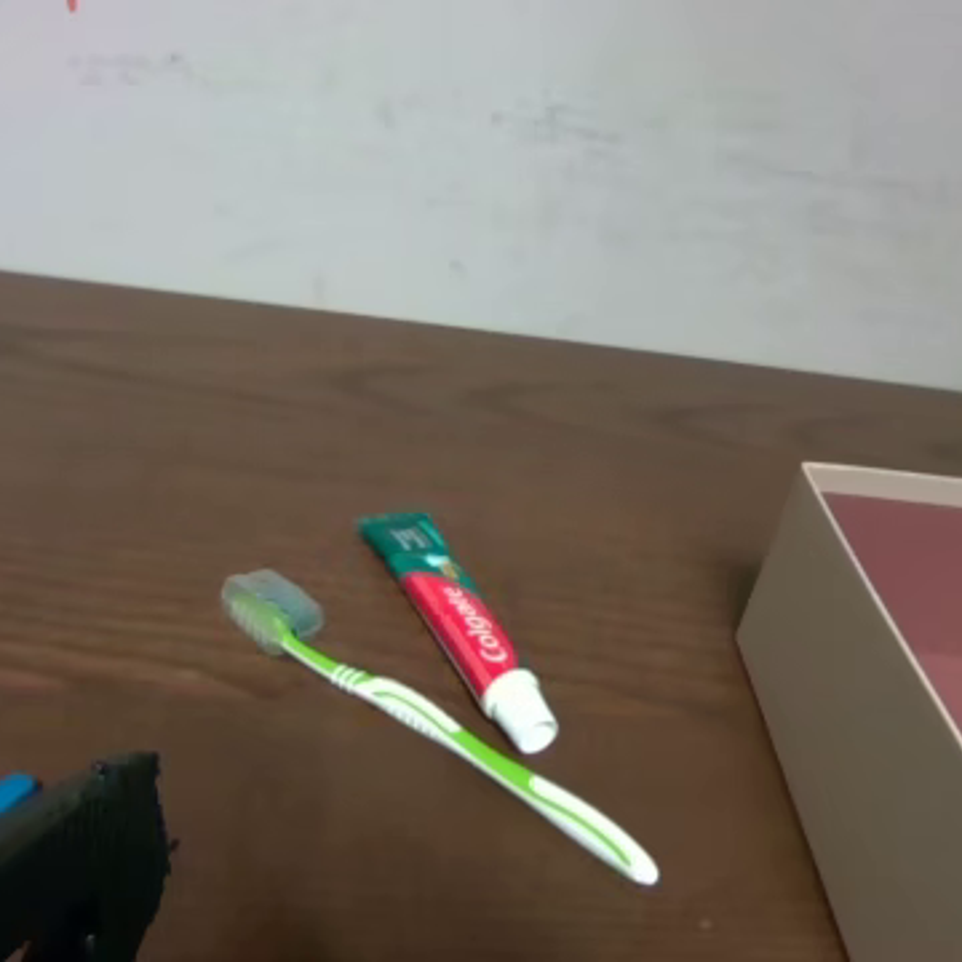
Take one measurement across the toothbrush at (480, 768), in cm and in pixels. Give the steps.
Actual size: about 18.5 cm
Edges: (228, 580), (631, 880)
Size in pixels = sqrt((631 - 228)^2 + (880 - 580)^2) = 502 px
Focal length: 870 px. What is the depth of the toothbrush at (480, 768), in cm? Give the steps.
Distance = focal length * actual size / size in pixels = 870 * 18.5 / 502 = 32.1 cm
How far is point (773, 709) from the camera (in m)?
0.324
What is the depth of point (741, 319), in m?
0.623
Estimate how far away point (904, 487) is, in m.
0.338
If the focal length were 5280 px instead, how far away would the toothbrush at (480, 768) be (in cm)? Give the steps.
Distance = focal length * actual size / size in pixels = 5280 * 18.5 / 502 = 194.6 cm
